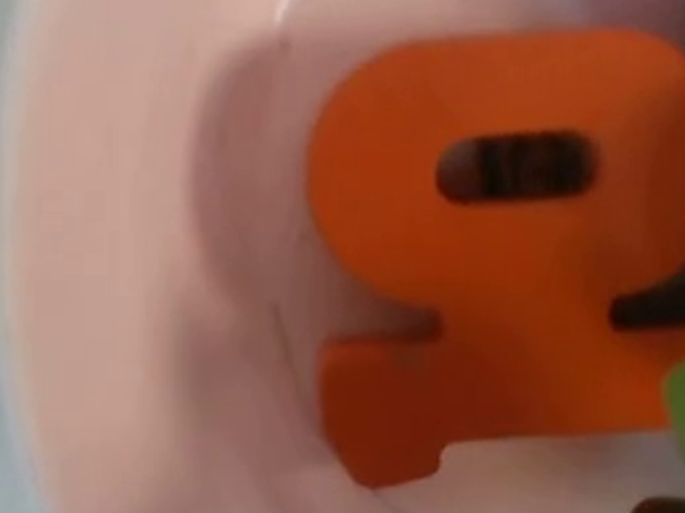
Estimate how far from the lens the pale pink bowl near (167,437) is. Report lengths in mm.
133 millimetres
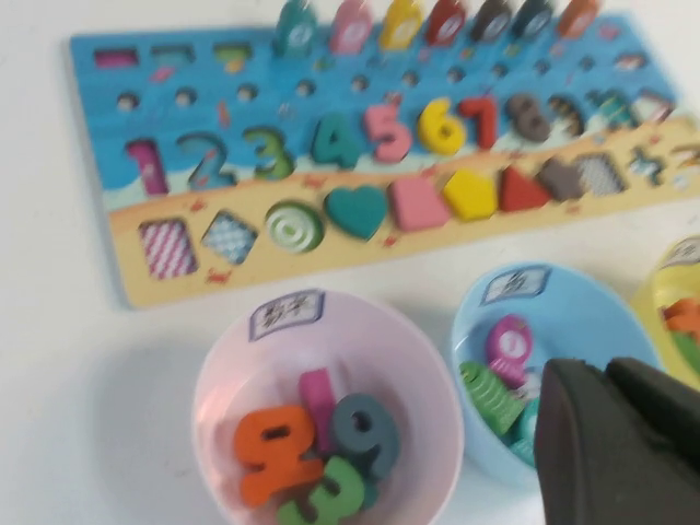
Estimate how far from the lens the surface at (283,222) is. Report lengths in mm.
375 millimetres
